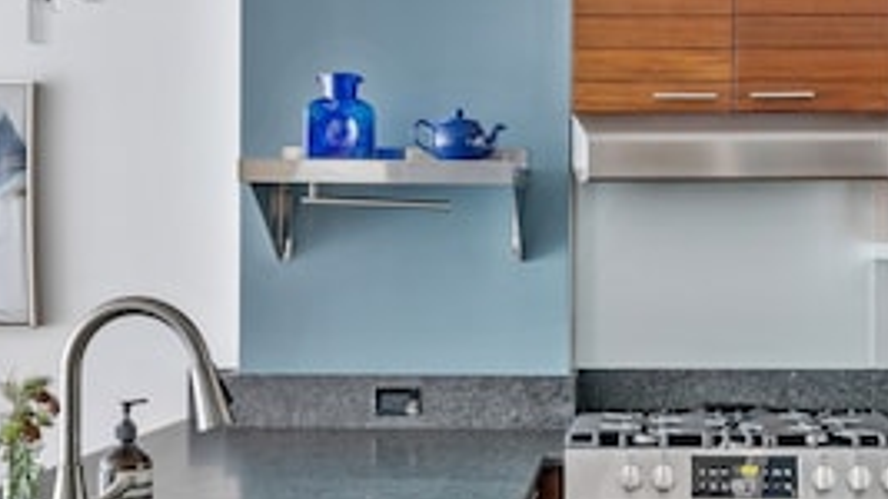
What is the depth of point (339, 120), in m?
3.56
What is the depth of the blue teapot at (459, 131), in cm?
355.3
